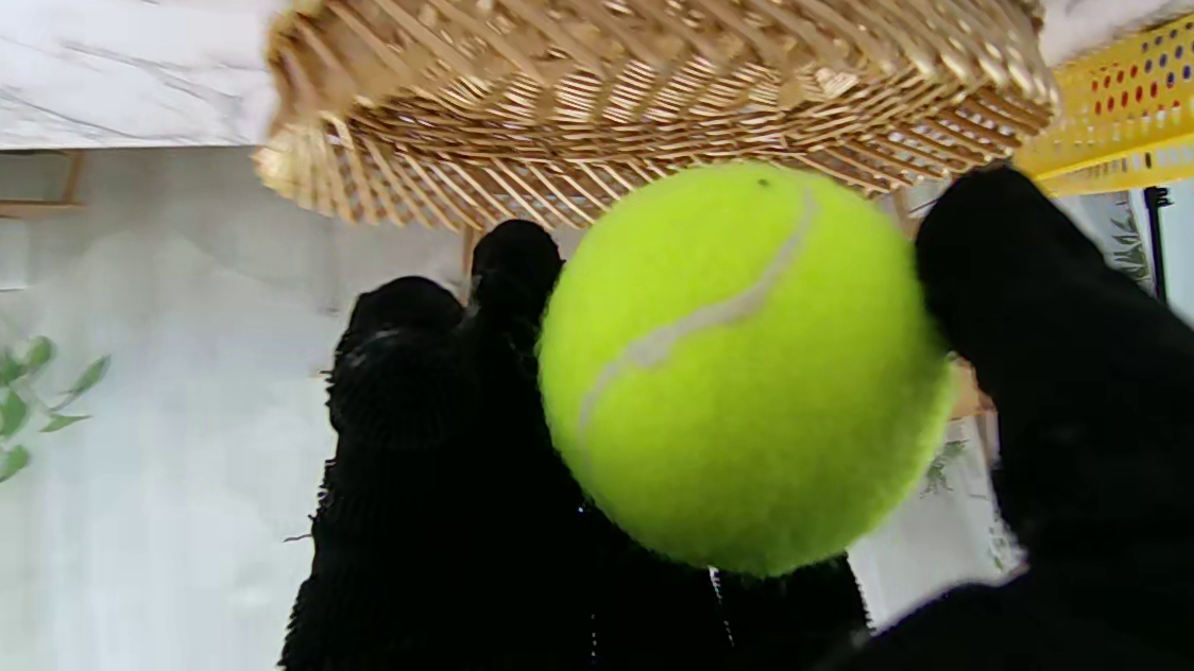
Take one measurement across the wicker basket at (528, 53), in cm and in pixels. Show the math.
Physical span ≈ 24.3 cm
Opposite edges: (271, 67), (1046, 67)
Span in the image = 1046 - 271 = 775 px
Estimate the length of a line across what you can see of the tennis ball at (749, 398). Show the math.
Physical span ≈ 5.9 cm
Opposite edges: (676, 175), (804, 564)
Span in the image = sqrt((804 - 676)^2 + (564 - 175)^2) = 410 px
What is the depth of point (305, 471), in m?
0.533
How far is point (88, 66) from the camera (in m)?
0.244
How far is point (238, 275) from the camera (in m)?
0.546
